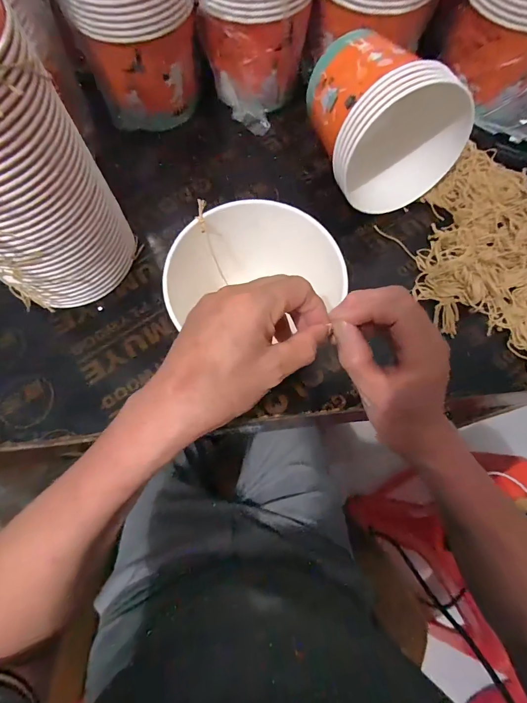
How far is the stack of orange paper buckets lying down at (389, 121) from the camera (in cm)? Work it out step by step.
Endpoints: (369, 30), (369, 214)
Real span ≈ 24.3 cm
Span in the image = 214 − 30 = 184 px
Focal length ≈ 360 px
Distance from the camera = focal length × real span ÷ span in the image = 360 × 24.3 ÷ 184 = 47.5 cm
